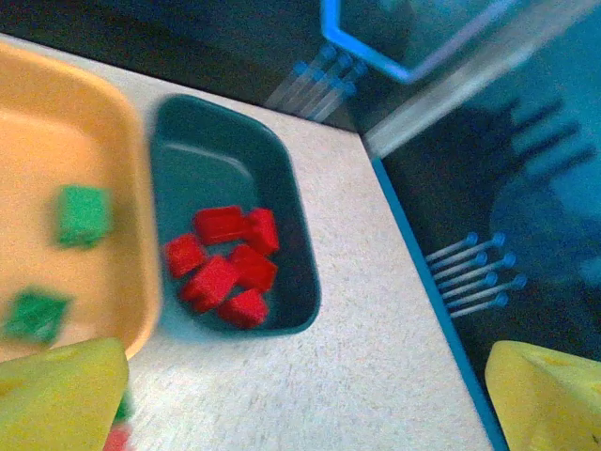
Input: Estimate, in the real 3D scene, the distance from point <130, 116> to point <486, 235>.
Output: 56.6 centimeters
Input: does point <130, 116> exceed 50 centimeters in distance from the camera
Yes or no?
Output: No
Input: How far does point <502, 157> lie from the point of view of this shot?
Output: 59.9 centimeters
